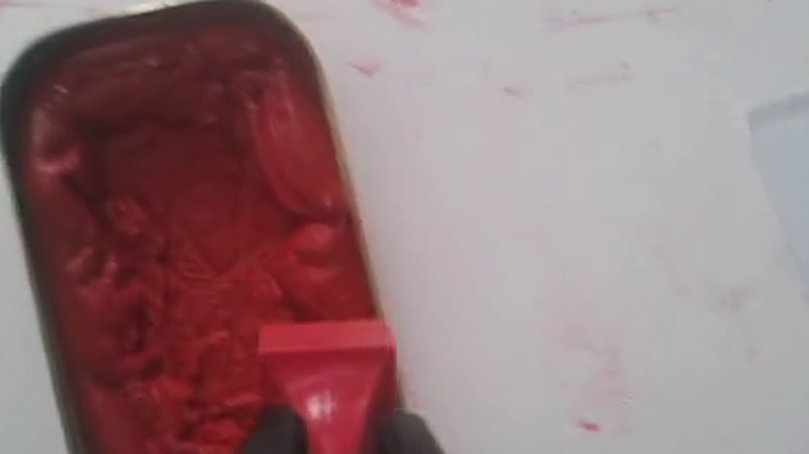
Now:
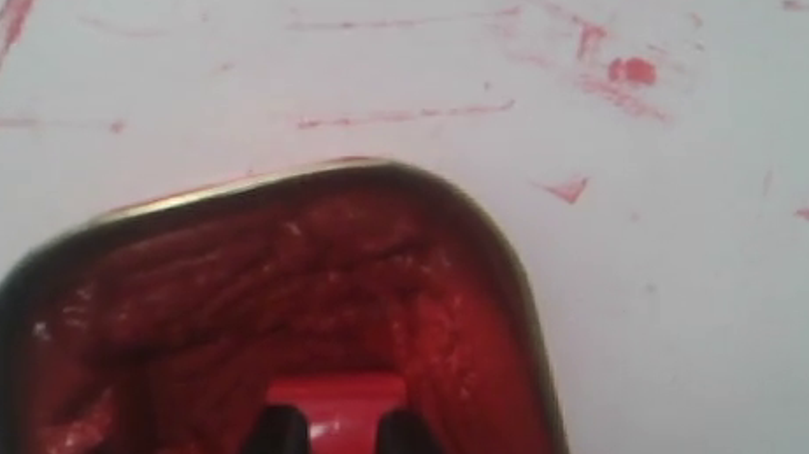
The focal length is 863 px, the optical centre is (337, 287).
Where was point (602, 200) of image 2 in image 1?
[386, 71]
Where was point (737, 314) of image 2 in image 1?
[467, 145]
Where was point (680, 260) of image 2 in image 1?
[432, 110]
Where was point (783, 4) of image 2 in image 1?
out of view
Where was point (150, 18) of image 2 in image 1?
out of view
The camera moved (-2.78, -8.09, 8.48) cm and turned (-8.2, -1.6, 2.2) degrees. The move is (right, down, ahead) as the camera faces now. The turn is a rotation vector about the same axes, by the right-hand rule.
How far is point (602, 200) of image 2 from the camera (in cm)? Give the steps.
Same point in image 1: (386, 71)
Lens distortion: small
Without the rotation = (386, 71) rotated by (8.2, 1.6, -2.2) degrees = (402, -69)
Shift in y = -69 − 200 = -269 px
Pixels from centre = -69 − 287 = -356 px
Depth = (focal length × move down − pixels from centre × move ahead) ÷ shift = (863 × (-8.09) − (-356) × 8.48) ÷ (-269) = (-6981.67 − (-3018.88)) ÷ (-269) = -3962.79 ÷ (-269) = 14.7 cm
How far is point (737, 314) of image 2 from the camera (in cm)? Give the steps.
Same point in image 1: (467, 145)
Lens distortion: small
Without the rotation = (467, 145) rotated by (8.2, 1.6, -2.2) degrees = (489, 8)
Shift in y = 8 − 314 = -306 px
Pixels from centre = 8 − 287 = -279 px
Depth = (focal length × move down − pixels from centre × move ahead) ÷ shift = (863 × (-8.09) − (-279) × 8.48) ÷ (-306) = (-6981.67 − (-2365.92)) ÷ (-306) = -4615.75 ÷ (-306) = 15.1 cm
